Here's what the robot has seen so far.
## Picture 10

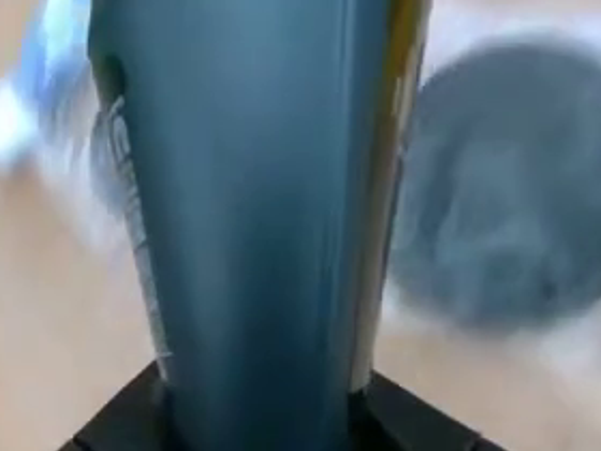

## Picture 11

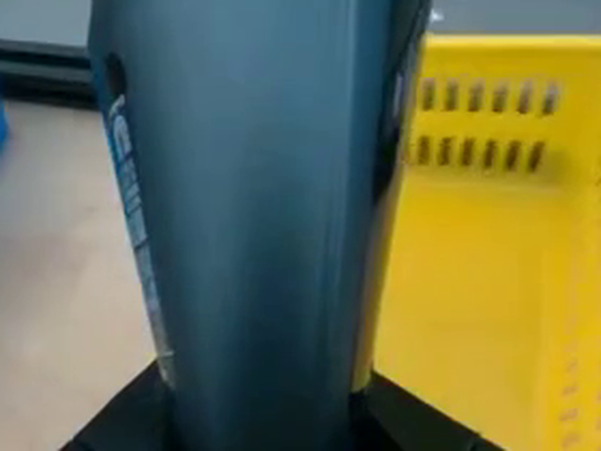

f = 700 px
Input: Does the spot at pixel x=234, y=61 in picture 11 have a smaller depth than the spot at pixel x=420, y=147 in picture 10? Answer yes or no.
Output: yes
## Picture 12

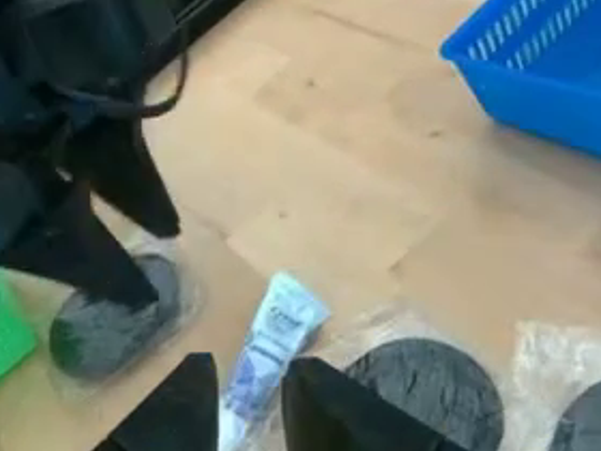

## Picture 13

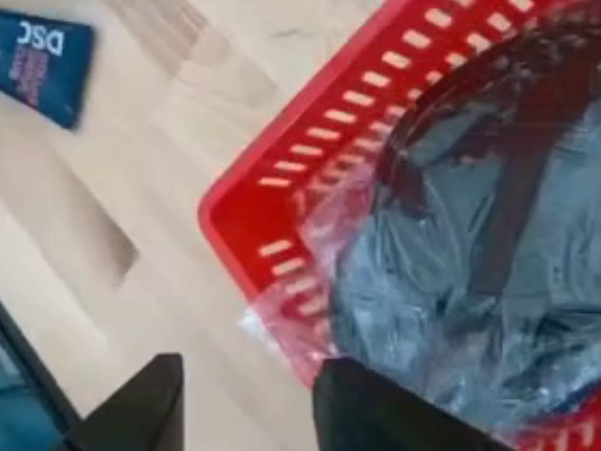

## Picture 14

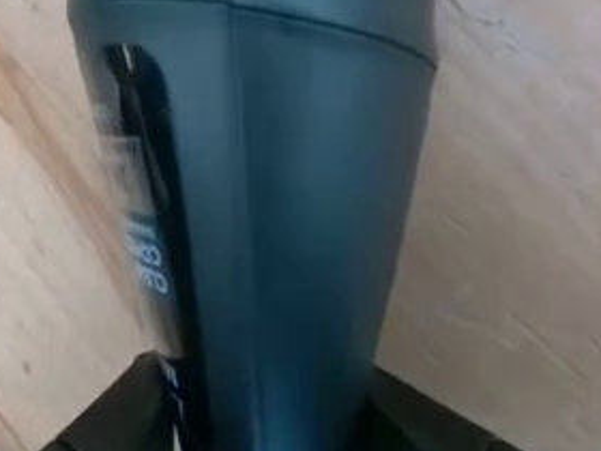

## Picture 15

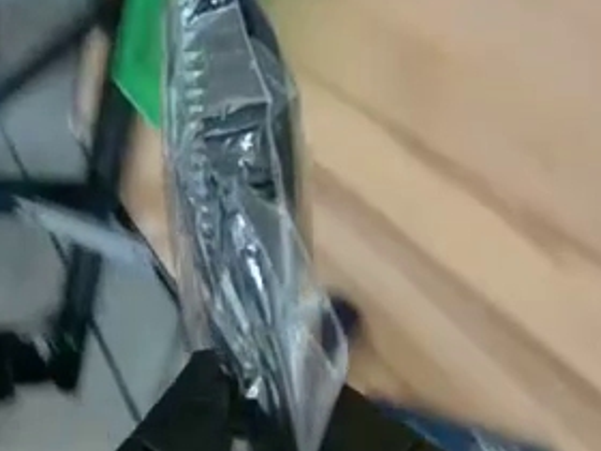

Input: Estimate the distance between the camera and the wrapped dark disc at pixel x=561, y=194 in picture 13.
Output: about 16.2 cm
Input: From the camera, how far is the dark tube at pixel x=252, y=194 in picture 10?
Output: about 6.5 cm
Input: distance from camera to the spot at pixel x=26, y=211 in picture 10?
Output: about 25.3 cm
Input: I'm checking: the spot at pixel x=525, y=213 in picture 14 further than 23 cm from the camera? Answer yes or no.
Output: no
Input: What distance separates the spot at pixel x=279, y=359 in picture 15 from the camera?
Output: about 8.6 cm
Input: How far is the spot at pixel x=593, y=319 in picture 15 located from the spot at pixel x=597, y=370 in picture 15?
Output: about 2.1 cm
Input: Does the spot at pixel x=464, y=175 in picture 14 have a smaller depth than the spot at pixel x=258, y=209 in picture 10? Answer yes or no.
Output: no
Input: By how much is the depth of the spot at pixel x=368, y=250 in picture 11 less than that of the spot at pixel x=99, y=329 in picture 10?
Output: 16.1 cm
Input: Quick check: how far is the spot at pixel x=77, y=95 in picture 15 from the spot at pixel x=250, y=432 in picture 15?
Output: about 78.8 cm
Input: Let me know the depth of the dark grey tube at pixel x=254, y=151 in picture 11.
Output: about 6.4 cm
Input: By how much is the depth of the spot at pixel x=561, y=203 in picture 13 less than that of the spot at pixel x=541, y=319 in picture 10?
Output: 5.5 cm
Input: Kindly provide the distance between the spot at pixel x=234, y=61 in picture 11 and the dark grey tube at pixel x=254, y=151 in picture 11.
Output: about 0.8 cm
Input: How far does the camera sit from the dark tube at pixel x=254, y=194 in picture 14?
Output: about 7.2 cm
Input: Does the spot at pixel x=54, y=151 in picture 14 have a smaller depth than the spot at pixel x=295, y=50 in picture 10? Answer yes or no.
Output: no
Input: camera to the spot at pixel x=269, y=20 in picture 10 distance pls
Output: about 6.2 cm
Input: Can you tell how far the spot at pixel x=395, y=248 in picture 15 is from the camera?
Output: about 40.4 cm
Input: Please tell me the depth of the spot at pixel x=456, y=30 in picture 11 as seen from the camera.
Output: about 140.8 cm
